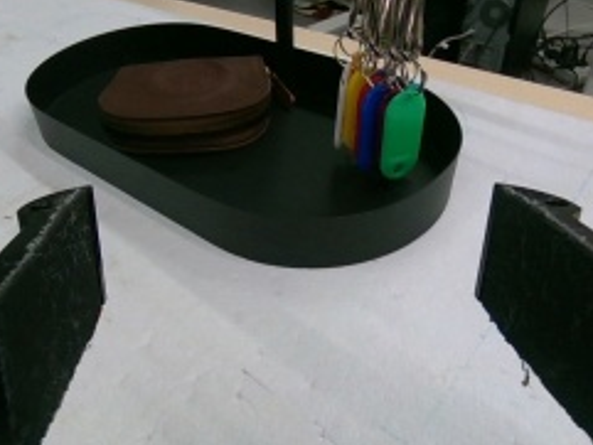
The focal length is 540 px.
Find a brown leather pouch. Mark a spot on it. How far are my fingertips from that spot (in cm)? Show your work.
Where the fingertips would meet: pixel (290, 278), depth ≈ 11.2 cm
Brown leather pouch: pixel (180, 106), depth ≈ 31.8 cm
Forward = object depth - fingertip depth = 31.8 - 11.2 = 20.6 cm
Right of the fingertips ≈ -4.9 cm
Down from the fingertips ≈ -9.0 cm
Straight-line distance = sqrt(forward^2 + right^2 + down^2) = sqrt(20.6^2 + (-4.9)^2 + (-9.0)^2) = 23.0 cm
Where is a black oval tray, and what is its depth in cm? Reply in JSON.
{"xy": [276, 200], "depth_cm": 28.7}
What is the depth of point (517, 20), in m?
1.518
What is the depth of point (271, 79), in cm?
37.0
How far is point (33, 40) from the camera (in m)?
0.505
